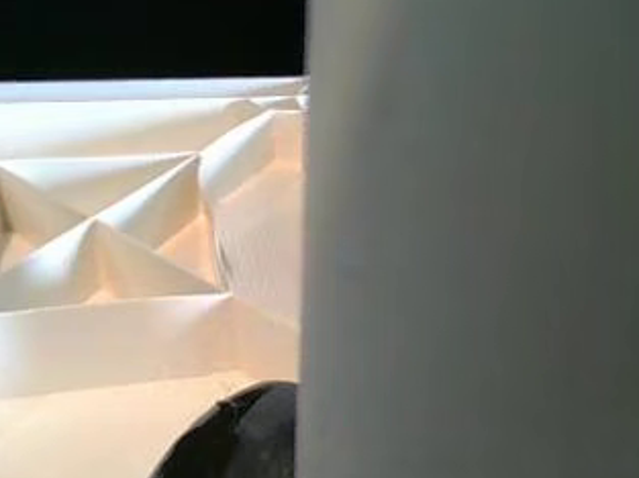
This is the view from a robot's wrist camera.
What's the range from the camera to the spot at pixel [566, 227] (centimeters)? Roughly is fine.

5

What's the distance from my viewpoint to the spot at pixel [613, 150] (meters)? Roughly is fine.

0.05

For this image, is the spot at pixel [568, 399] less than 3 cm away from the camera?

No

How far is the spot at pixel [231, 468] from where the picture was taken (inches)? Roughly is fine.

3

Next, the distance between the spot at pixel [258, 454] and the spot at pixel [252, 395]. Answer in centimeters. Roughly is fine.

1

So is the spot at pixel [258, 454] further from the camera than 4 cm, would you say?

Yes

